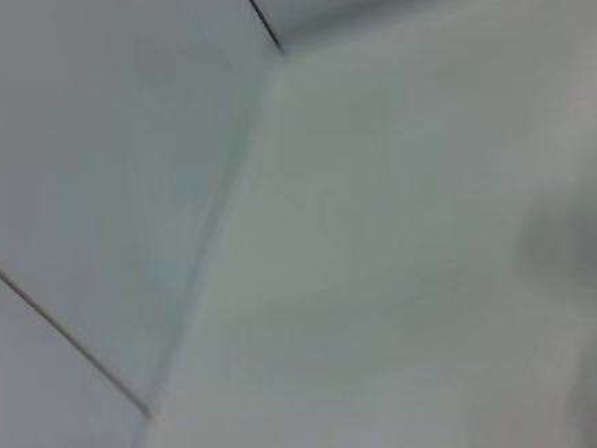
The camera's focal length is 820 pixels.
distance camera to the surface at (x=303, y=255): 668 millimetres.
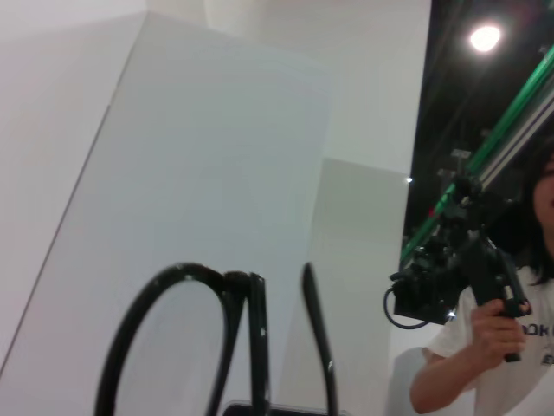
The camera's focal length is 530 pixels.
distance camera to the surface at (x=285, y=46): 2184 millimetres.
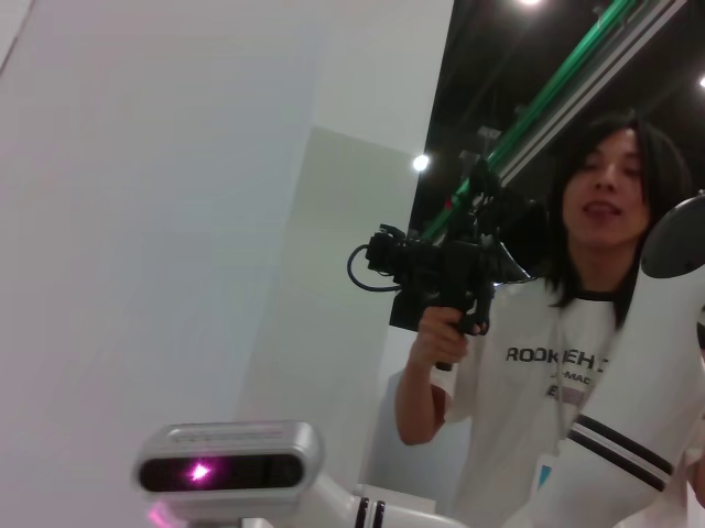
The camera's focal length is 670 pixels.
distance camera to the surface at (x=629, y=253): 1035 millimetres.
